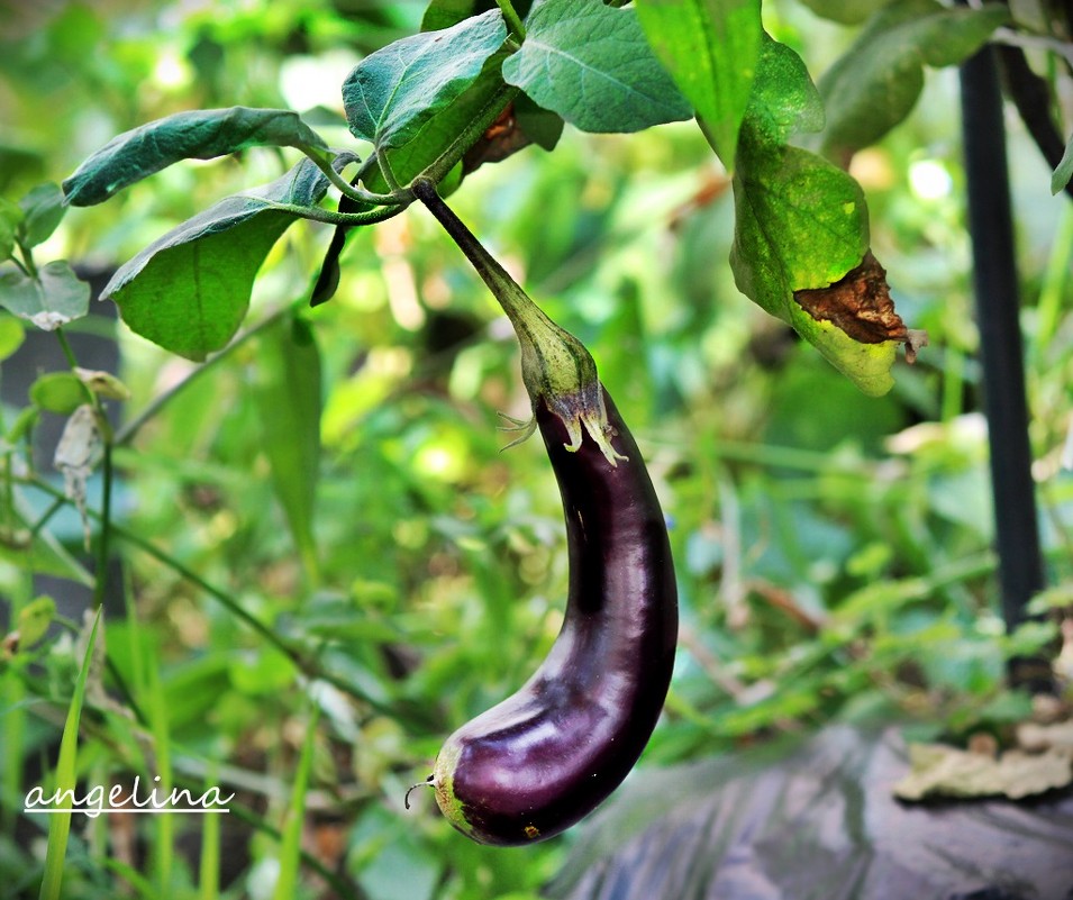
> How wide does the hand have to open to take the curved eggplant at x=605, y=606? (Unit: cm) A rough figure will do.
Something like 3 centimeters.
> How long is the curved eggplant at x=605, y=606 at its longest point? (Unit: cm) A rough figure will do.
About 18 centimeters, I think.
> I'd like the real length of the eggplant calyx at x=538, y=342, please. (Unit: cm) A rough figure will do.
Maybe 10 centimeters.
